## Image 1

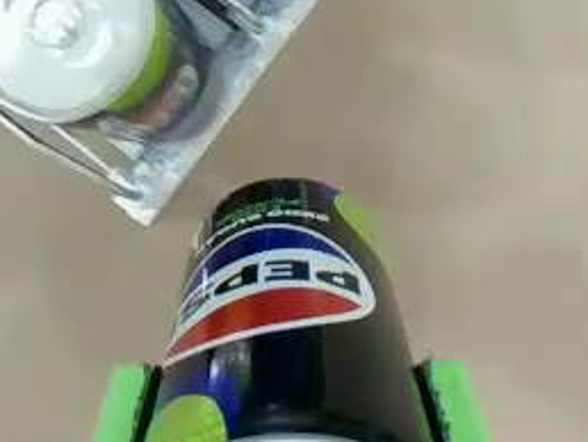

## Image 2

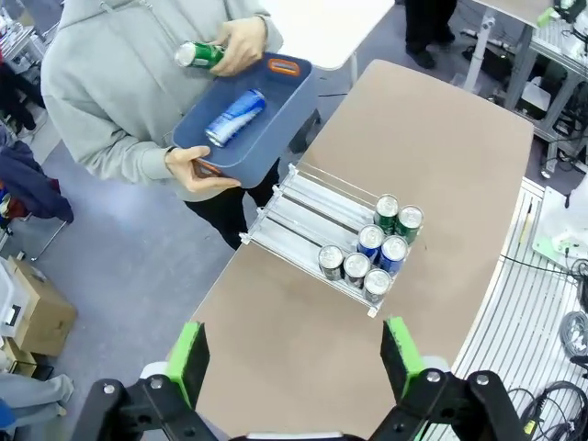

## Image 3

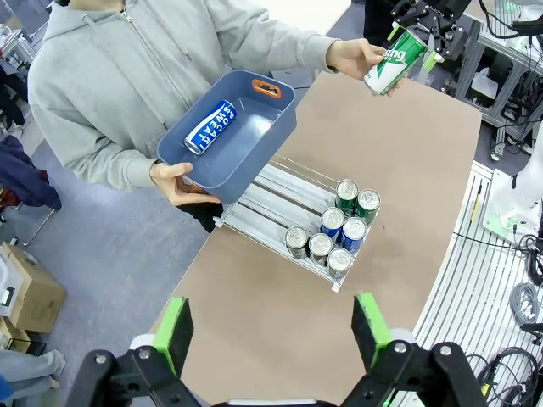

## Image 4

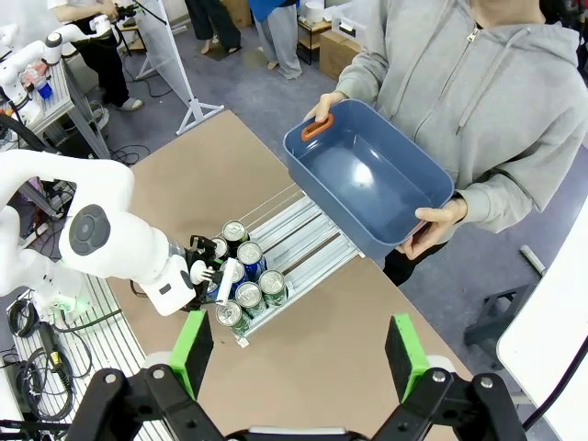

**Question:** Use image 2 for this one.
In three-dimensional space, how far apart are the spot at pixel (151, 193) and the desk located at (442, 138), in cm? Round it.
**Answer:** 184 centimetres

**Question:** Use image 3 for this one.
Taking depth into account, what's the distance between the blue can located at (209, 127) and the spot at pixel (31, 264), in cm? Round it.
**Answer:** 201 centimetres

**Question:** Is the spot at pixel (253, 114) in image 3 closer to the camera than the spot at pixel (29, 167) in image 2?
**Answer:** yes

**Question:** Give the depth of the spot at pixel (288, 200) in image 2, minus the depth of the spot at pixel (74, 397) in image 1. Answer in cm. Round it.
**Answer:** 53 centimetres

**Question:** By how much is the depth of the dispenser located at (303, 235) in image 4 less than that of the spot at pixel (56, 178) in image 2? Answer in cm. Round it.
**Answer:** 151 centimetres

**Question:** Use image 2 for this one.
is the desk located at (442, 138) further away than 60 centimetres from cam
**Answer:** yes

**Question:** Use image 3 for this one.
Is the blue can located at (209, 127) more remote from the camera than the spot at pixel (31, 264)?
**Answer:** no

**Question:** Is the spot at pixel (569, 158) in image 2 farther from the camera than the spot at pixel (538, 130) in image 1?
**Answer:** yes

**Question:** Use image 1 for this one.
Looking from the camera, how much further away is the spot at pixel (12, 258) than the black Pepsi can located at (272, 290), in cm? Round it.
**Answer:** 19 centimetres

